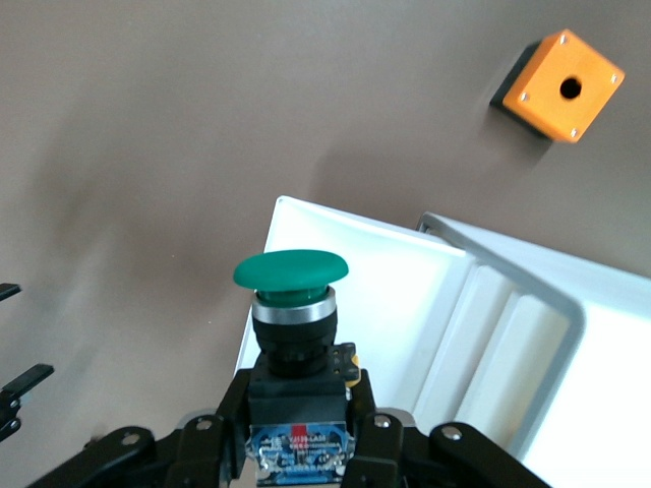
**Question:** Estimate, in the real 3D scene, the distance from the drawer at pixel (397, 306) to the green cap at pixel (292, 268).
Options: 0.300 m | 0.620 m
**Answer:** 0.300 m

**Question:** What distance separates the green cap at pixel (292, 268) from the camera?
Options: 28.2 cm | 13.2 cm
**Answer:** 13.2 cm

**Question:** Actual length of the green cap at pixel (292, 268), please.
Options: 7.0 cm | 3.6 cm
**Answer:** 3.6 cm

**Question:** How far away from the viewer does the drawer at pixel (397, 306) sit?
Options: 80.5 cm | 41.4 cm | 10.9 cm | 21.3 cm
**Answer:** 41.4 cm

